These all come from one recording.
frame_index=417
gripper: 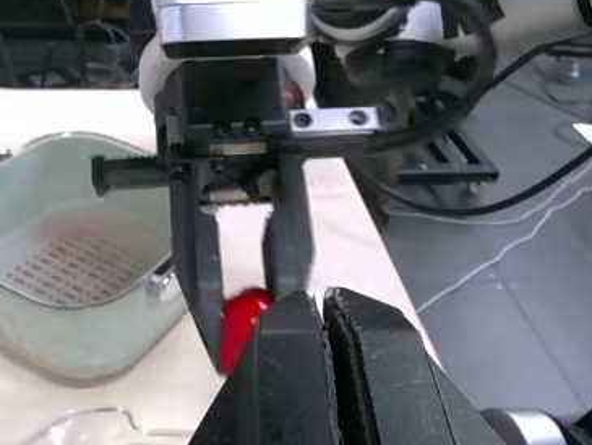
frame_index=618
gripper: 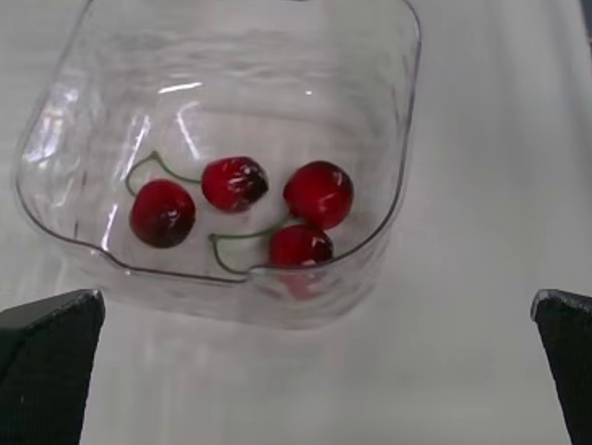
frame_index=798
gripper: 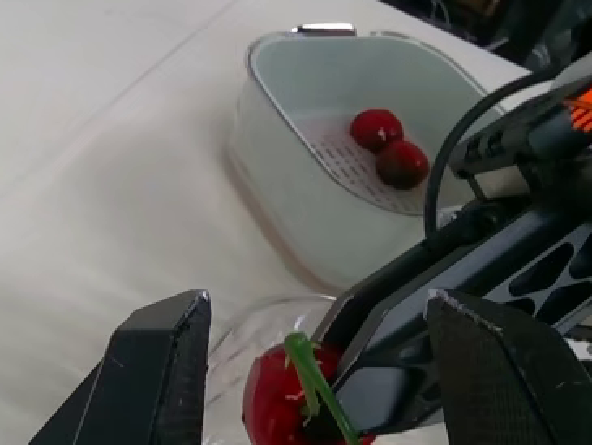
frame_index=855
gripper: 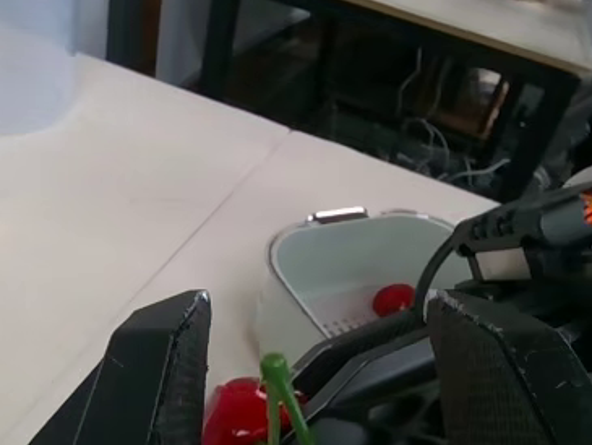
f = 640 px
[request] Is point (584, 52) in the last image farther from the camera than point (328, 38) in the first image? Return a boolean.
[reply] True
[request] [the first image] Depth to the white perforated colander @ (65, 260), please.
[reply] 42.5 cm.
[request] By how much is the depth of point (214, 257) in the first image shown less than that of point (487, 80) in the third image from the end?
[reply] 14.9 cm.
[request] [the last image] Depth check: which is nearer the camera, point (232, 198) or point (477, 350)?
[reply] Point (477, 350).
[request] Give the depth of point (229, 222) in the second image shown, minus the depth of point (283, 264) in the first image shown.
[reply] 10.0 cm.
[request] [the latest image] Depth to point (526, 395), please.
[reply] 6.7 cm.
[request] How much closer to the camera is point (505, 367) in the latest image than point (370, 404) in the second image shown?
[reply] 19.5 cm.
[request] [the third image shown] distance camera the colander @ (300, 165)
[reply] 31.3 cm.
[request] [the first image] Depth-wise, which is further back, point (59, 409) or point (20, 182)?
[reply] Point (20, 182).
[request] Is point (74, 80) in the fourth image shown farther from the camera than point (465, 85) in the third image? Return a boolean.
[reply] True
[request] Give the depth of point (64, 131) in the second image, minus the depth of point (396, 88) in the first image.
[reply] -7.0 cm.
